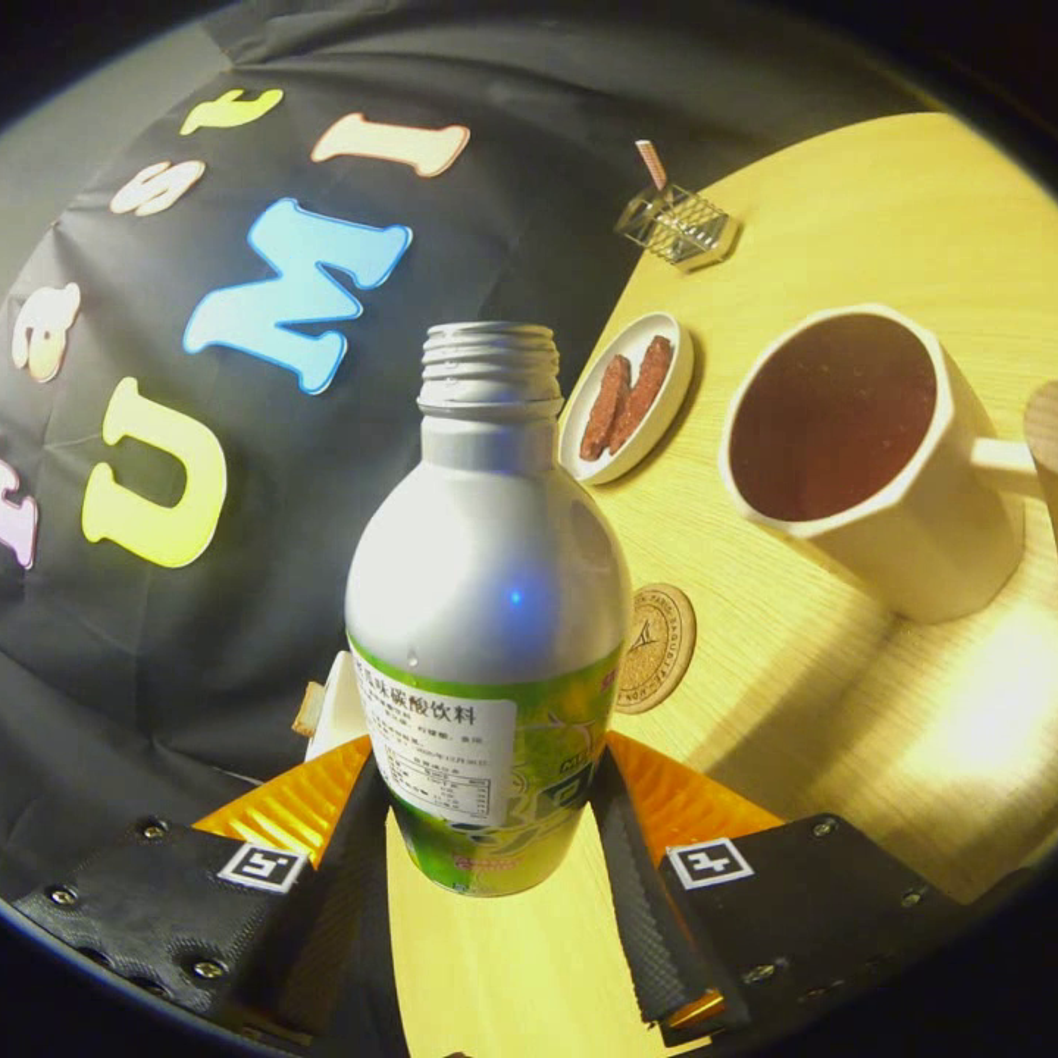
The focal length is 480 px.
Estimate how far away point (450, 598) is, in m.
0.082
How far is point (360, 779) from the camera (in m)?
0.114
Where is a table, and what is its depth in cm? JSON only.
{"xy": [858, 706], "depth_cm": 15.2}
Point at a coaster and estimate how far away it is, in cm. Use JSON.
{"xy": [657, 647], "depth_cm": 29.7}
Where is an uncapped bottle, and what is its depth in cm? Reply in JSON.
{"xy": [487, 588], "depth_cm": 8.2}
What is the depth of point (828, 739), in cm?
15.8
